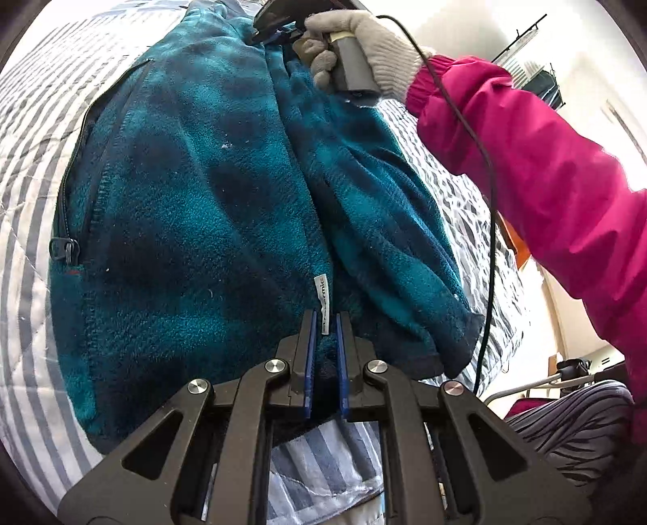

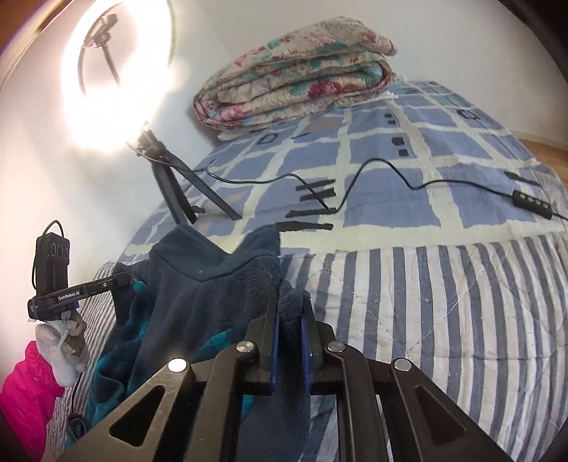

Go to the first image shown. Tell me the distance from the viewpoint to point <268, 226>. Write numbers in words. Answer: Fourteen centimetres
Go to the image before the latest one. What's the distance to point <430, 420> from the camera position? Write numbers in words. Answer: Seven centimetres
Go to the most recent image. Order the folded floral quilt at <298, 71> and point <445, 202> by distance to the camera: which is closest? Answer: Point <445, 202>
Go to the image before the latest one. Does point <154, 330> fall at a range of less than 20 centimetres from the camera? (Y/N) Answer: Y
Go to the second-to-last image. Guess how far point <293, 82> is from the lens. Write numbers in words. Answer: Twenty-one centimetres
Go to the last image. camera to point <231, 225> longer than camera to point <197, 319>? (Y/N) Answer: Y
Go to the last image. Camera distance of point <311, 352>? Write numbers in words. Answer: Seven centimetres
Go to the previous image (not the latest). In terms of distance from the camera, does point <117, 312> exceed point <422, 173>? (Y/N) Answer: N
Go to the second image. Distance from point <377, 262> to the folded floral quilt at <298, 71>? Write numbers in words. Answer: Sixty-six centimetres
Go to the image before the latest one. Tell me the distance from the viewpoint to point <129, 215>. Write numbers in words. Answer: Ten centimetres
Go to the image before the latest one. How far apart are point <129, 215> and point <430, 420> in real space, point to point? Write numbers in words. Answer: Sixteen centimetres
